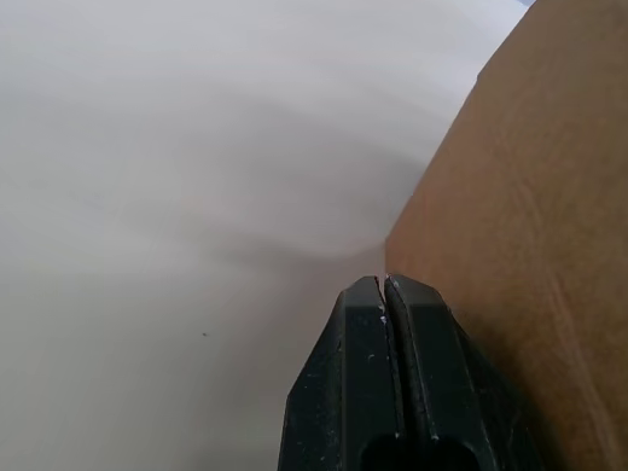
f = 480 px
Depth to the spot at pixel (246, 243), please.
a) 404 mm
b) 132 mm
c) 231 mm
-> b) 132 mm
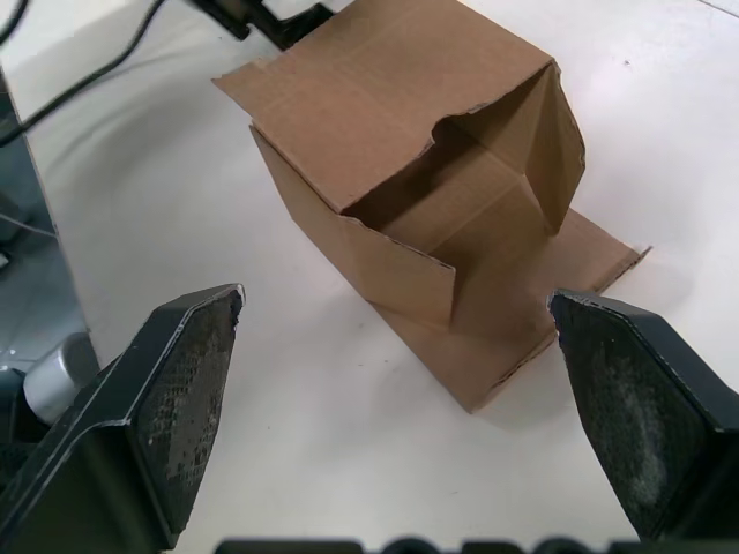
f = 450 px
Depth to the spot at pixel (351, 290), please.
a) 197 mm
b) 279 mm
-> a) 197 mm
